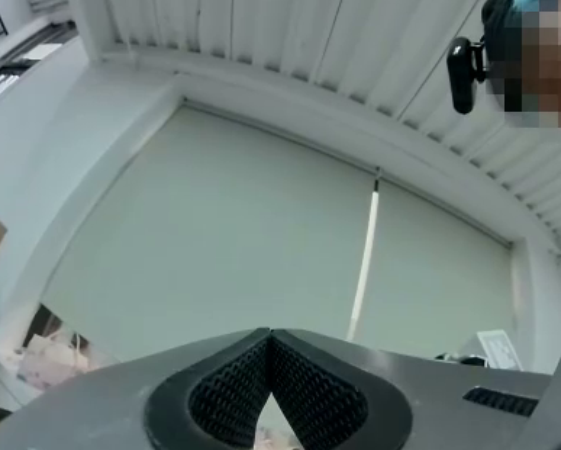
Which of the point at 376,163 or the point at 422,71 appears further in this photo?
the point at 376,163

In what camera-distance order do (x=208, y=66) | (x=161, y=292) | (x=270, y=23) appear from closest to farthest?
(x=161, y=292), (x=270, y=23), (x=208, y=66)

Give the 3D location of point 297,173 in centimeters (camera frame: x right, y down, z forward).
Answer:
(12.2, -35.6, 148.7)

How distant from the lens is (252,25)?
1.182 metres

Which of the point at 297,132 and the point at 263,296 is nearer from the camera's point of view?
the point at 263,296

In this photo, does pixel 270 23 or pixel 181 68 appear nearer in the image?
pixel 270 23

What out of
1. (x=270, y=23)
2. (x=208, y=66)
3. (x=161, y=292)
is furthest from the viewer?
(x=208, y=66)

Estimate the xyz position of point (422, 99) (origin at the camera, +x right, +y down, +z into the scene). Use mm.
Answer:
(1020, -880, 1290)

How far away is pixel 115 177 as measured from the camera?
120.5 centimetres

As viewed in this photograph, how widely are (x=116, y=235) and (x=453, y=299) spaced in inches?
89.28

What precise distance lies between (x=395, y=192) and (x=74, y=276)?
2.224 meters

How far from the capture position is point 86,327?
846 millimetres

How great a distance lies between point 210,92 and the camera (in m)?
1.512

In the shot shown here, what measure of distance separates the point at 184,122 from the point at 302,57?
3.286ft

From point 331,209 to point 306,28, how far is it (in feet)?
3.984

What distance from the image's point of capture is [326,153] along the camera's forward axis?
160.0 cm

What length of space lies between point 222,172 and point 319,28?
114.4 centimetres

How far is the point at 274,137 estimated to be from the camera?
1.593m

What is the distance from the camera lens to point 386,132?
1.442 meters

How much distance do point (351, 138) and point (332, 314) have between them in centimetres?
121.6

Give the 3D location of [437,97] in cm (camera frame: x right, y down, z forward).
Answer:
(110.7, -87.6, 123.5)

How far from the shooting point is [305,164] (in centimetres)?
153.3

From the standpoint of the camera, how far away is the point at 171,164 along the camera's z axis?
52.43 inches
